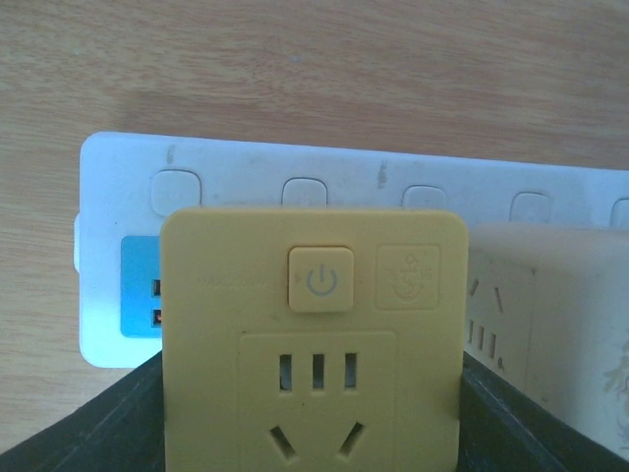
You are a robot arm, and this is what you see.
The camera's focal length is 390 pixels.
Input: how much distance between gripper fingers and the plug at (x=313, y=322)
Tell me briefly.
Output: Straight-line range from the fingertips to the plug at (x=313, y=322): 27 mm.
